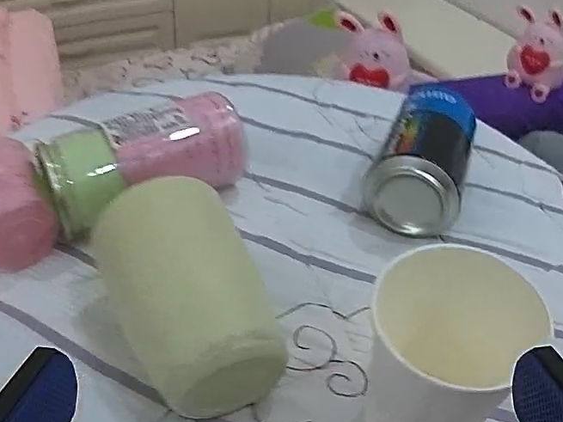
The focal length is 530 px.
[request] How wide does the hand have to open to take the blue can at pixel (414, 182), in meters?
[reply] 0.056m
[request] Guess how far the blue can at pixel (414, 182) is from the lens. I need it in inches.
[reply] 12.7in
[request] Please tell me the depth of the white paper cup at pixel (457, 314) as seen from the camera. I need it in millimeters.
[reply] 218mm
